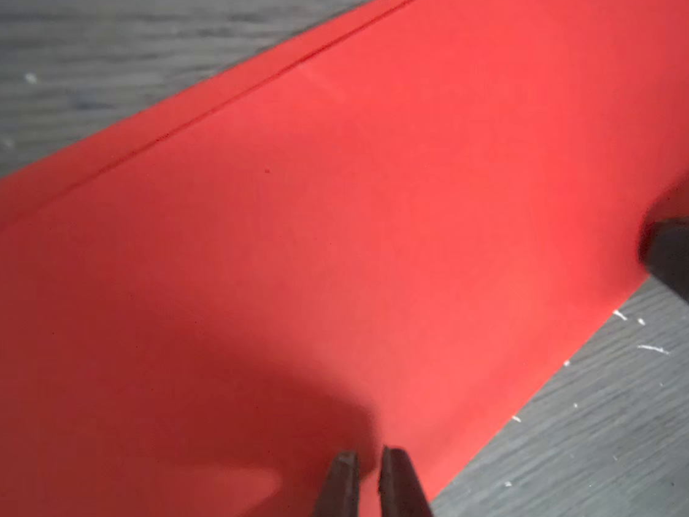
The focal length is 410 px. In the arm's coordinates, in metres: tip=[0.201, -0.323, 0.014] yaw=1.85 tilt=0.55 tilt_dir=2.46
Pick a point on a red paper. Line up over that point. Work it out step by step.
Red paper: at (71, 385)
Spot straight below the gripper: (359, 473)
Offset right in the image ~ -0.053 m
Offset up in the image ~ 0.033 m
Image right, in the arm's axes = (cos(yaw), sin(yaw)) = (cos(1.85), sin(1.85)) = (-0.276, 0.961)
Image up, in the arm's axes = (-sin(yaw), cos(yaw)) = (-0.961, -0.276)
Move = offset right * image right + offset up * image up = -0.053 * (-0.276, 0.961) + 0.033 * (-0.961, -0.276) = (-0.017, -0.060) m
New position = tip + move = (0.201, -0.323) + (-0.017, -0.060) = (0.184, -0.383) m
Distance to move = sqrt((-0.017)**2 + (-0.060)**2) = 0.062 m
Lined up before the move (within 0.02 m)? 0.062 >= 0.02, so no
